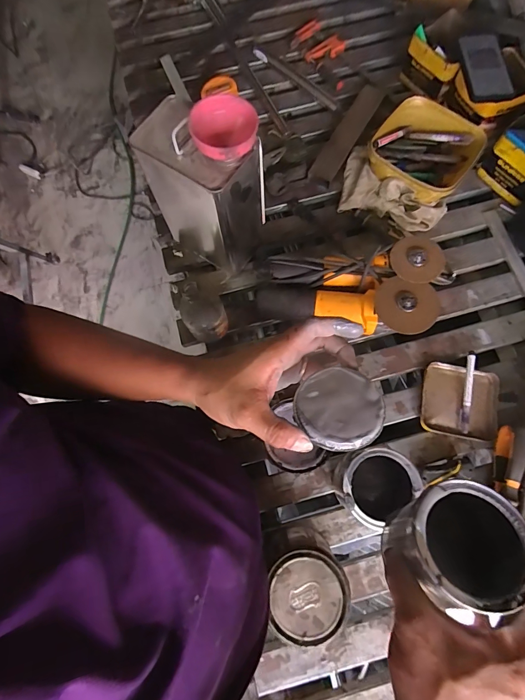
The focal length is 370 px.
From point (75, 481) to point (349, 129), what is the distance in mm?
769

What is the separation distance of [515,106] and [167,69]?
0.726m

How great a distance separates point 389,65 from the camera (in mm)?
814

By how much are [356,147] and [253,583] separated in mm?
745

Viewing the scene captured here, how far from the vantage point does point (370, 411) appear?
34.0cm

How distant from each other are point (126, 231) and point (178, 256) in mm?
1213

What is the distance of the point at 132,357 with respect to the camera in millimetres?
383

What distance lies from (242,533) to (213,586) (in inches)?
2.55

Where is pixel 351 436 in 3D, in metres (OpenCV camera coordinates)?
(0.080, 0.077, 0.329)

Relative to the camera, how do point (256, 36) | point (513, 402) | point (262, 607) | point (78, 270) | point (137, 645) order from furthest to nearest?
point (78, 270) > point (256, 36) > point (513, 402) > point (262, 607) > point (137, 645)

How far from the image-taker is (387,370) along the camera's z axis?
24.98 inches

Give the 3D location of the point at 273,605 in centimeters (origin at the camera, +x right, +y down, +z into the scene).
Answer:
(1.3, 29.4, 42.3)

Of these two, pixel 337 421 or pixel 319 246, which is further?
pixel 319 246

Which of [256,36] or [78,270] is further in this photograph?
[78,270]

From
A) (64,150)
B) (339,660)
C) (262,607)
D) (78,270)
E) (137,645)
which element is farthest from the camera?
(64,150)

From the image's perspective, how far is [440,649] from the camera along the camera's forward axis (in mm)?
282

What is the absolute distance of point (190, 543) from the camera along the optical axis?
0.304 metres

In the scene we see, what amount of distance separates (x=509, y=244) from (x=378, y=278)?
28.3cm

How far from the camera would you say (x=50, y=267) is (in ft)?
5.291

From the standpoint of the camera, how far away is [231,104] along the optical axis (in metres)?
0.457

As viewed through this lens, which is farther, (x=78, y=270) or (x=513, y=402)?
(x=78, y=270)

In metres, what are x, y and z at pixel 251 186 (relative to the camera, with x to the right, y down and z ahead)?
(-0.016, -0.236, 0.532)

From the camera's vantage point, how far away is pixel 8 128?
1814mm
